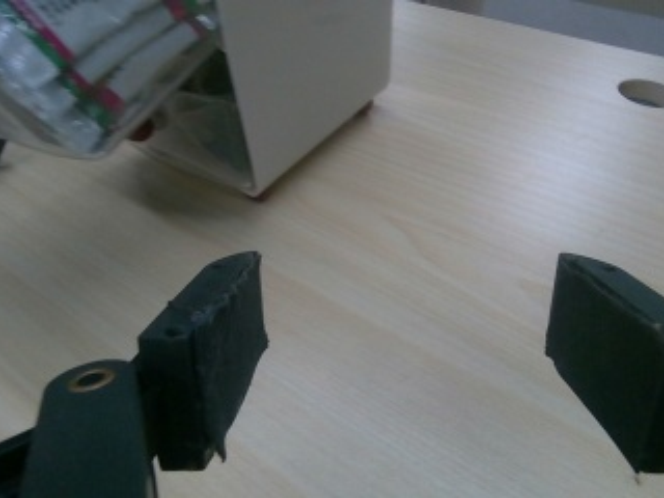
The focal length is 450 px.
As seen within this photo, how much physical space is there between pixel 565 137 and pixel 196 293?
321 millimetres

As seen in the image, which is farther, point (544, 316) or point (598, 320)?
point (544, 316)

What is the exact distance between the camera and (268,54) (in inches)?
8.85

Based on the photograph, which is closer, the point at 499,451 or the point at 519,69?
the point at 499,451

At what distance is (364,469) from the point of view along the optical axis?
178 mm

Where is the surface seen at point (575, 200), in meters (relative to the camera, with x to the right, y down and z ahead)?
(0.155, -0.031, 0.274)

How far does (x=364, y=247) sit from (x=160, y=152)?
5.31 inches

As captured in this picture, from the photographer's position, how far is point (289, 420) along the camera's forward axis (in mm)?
194

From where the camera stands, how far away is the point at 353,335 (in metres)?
0.22

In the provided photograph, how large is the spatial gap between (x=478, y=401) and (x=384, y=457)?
48 millimetres

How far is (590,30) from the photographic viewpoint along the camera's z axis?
169.3cm

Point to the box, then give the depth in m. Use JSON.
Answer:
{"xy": [299, 71], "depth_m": 0.251}

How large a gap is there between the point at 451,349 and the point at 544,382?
0.143 feet

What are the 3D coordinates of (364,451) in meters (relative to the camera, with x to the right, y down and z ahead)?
(0.013, 0.083, 0.183)

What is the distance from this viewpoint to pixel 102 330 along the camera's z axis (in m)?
0.23

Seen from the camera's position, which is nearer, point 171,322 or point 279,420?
point 171,322

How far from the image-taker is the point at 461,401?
0.19 m

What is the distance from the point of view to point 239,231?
271mm
